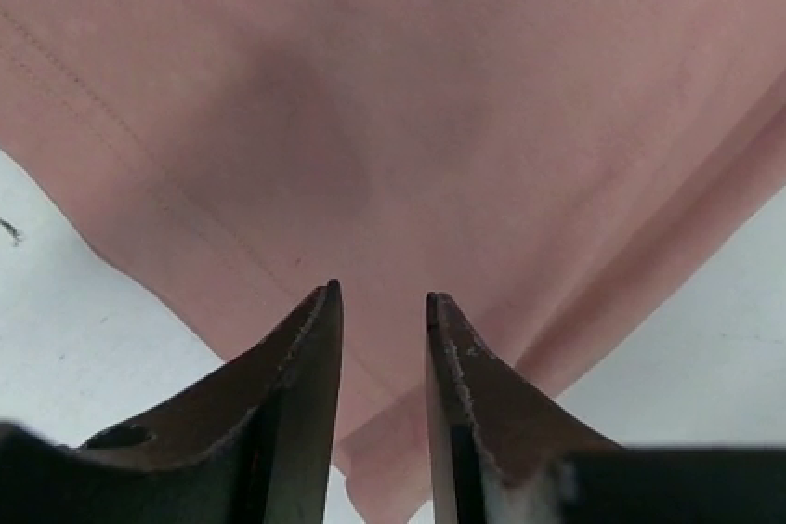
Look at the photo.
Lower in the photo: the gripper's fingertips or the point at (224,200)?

In the photo, the gripper's fingertips appear lower than the point at (224,200).

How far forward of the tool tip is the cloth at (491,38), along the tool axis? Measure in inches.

About 3.1 inches.

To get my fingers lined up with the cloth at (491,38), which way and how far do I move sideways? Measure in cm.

Looks like 2.6 centimetres right.

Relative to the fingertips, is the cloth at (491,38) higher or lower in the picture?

In the picture, the cloth at (491,38) appears higher than the fingertips.

